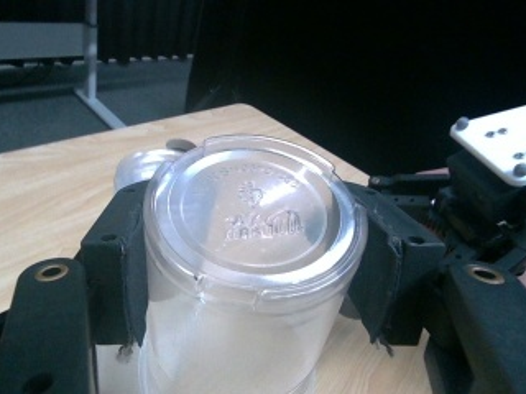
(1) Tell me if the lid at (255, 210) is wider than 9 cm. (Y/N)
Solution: N.
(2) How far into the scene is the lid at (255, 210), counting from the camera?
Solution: Around 9.1 cm.
